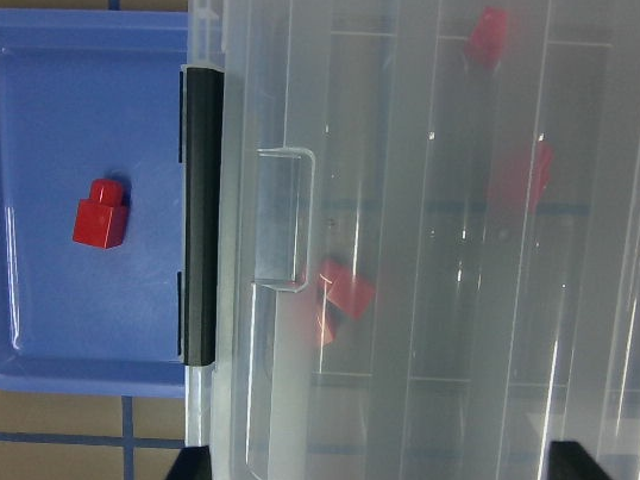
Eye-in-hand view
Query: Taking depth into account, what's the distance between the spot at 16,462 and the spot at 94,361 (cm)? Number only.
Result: 14.6
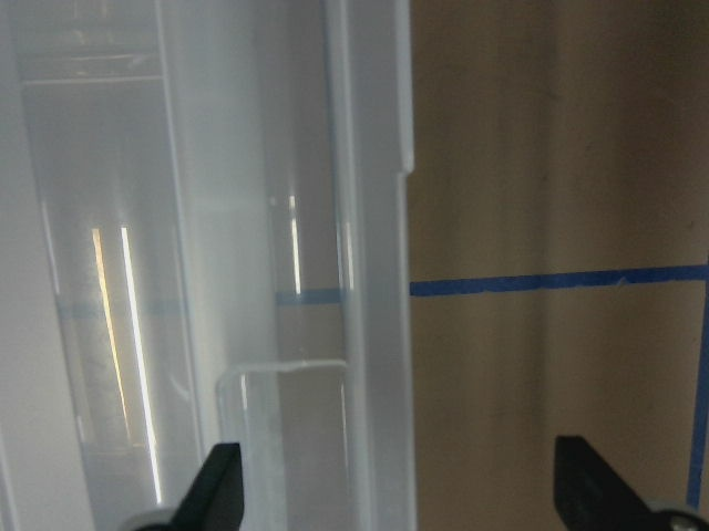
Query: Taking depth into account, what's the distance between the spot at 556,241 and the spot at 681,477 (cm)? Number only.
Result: 19.0
